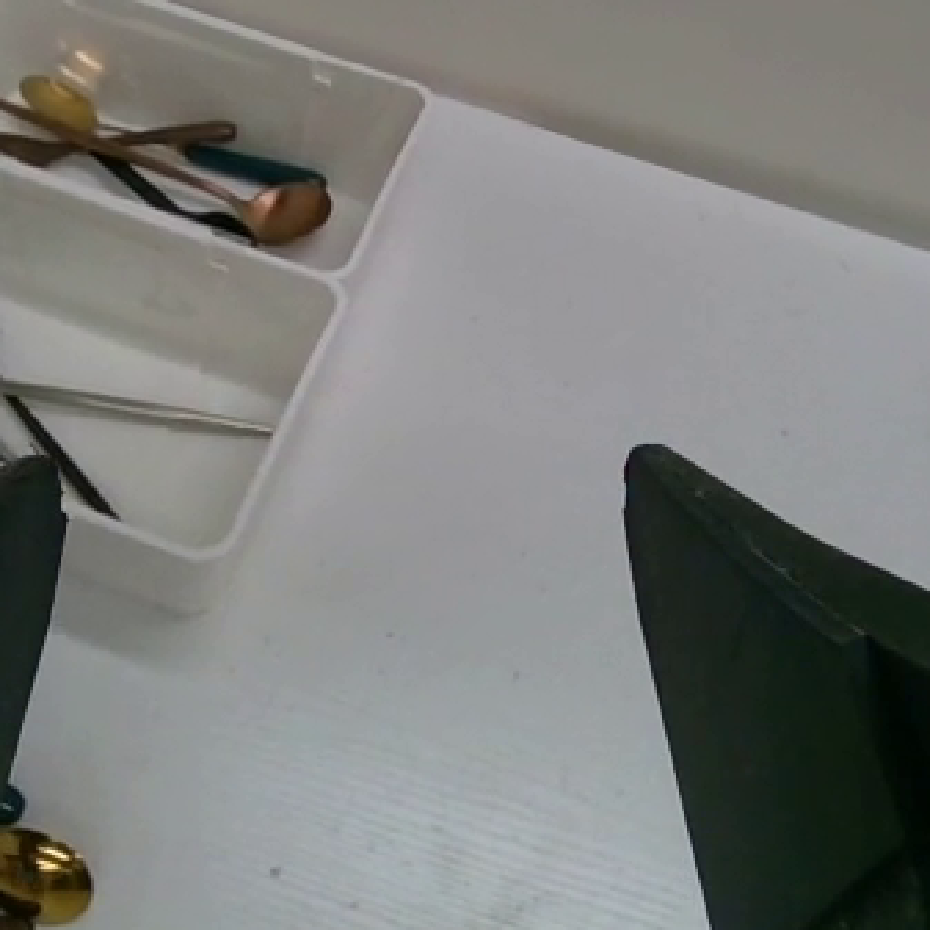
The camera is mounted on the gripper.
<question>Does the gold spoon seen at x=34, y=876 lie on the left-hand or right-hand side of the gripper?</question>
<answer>left</answer>
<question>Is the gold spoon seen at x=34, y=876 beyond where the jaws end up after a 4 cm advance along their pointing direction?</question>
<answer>nope</answer>
